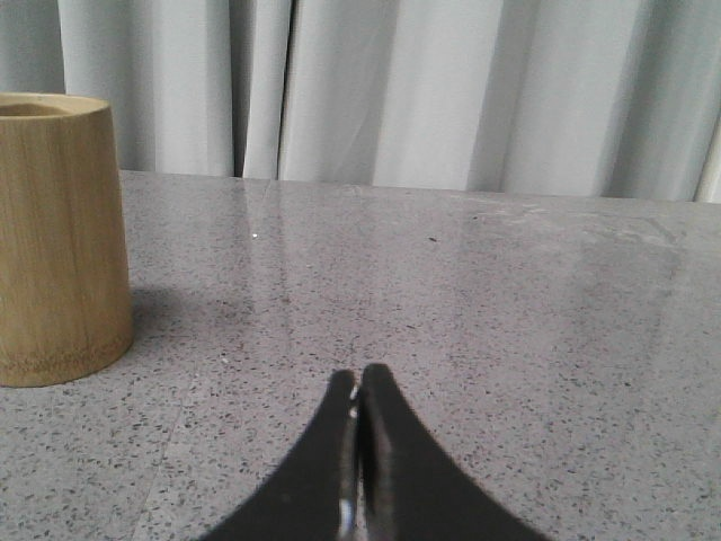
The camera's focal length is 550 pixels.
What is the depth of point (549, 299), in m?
0.41
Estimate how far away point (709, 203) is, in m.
0.72
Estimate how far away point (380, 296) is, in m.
0.39
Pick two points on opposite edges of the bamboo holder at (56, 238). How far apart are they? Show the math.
True size ≈ 14.8 cm
Edges: (66, 96), (66, 381)
Apparent size = 381 − 96 = 285 px
